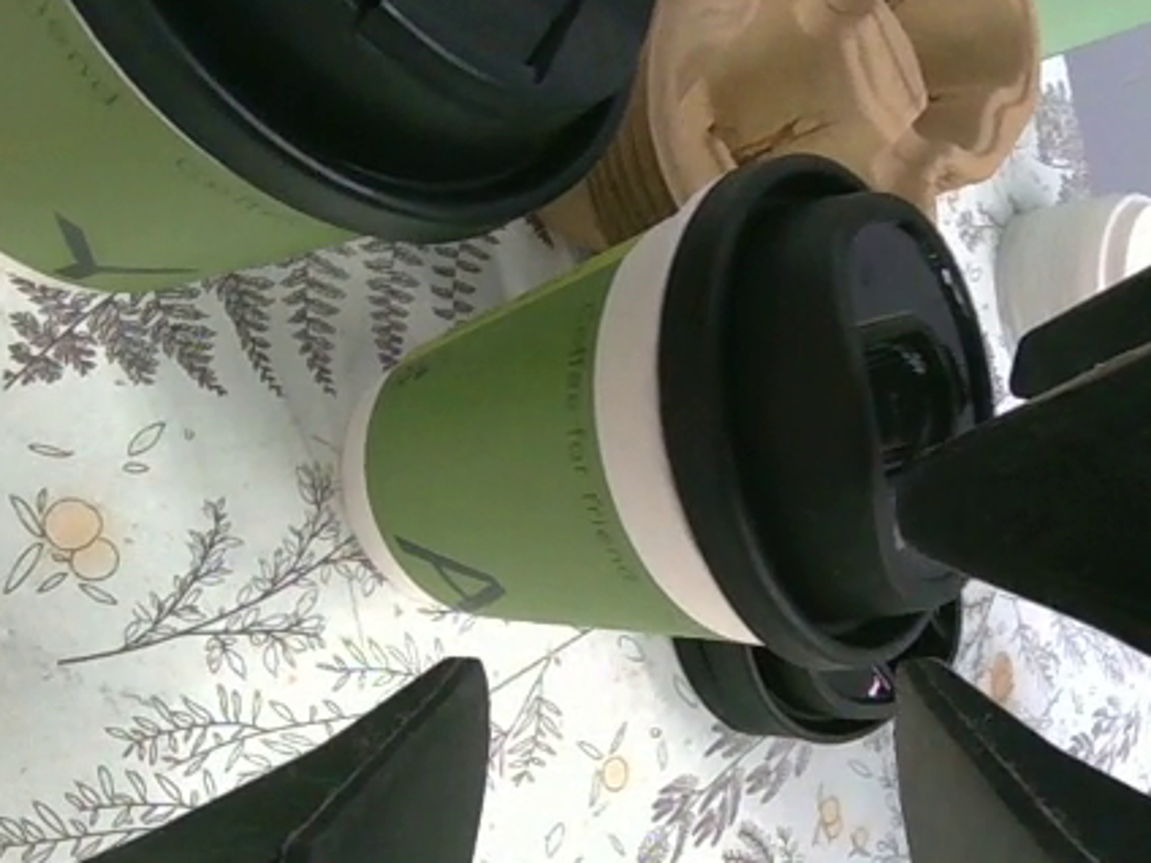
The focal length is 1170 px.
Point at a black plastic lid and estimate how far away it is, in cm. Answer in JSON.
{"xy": [373, 12], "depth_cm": 12.1}
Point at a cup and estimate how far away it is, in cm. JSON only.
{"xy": [245, 58], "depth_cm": 12.8}
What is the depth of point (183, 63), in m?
0.125
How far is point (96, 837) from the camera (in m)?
0.213
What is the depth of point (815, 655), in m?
0.189
